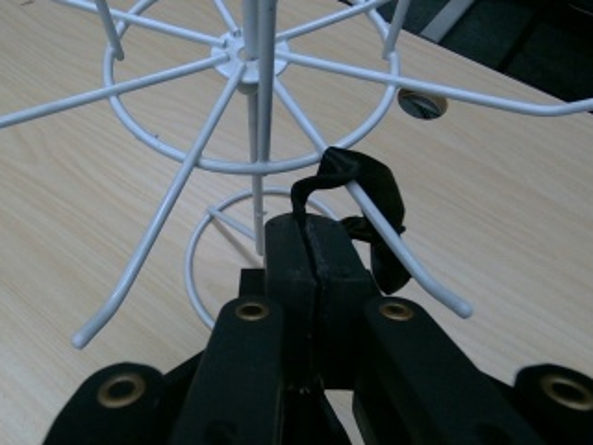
Question: Which is the far one, pixel (416, 223) or pixel (388, 314)?
Answer: pixel (416, 223)

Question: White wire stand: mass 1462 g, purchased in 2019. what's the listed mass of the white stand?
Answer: The white stand's listed mass is 1462 g.

Question: Which is the far one, the rack at (249, 63) or pixel (464, 234)?
Answer: pixel (464, 234)

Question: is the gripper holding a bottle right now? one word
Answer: no

Question: Pixel (580, 208) or pixel (495, 88): which one is nearer the camera?
Answer: pixel (580, 208)

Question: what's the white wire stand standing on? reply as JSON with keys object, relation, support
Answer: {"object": "white wire stand", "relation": "on", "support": "light wood-look tabletop"}

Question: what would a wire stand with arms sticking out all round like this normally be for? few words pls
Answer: hanging or displaying items

Question: How far does the camera sit from pixel (21, 82)?
Answer: 15.5 inches

